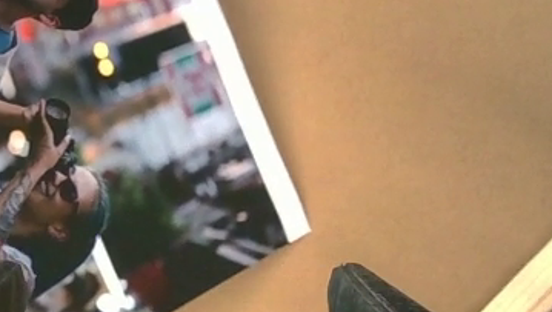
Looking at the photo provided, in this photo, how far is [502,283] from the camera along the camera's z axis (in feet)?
1.129

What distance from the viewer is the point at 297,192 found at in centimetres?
40.6

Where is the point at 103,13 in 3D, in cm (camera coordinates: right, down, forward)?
(-8.5, -7.0, 32.6)

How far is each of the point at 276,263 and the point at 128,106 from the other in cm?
13.8

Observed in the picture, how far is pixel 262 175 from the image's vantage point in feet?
1.265

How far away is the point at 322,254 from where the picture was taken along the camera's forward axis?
39.5 centimetres

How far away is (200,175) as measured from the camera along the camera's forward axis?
36.5cm

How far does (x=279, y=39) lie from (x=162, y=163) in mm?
121

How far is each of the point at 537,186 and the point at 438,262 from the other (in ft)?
0.203

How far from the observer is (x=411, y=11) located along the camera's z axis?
38.1 centimetres

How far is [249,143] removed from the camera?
38.4 cm

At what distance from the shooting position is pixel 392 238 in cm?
37.5

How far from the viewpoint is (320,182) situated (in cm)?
39.9

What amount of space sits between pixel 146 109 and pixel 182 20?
5.4 cm

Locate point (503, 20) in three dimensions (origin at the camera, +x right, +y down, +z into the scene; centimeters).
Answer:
(11.4, -6.8, 35.5)

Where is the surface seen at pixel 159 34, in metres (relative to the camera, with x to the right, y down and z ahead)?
(-0.063, -0.064, 0.353)

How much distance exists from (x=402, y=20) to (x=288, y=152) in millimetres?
100

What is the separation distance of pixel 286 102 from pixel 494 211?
13.8 cm
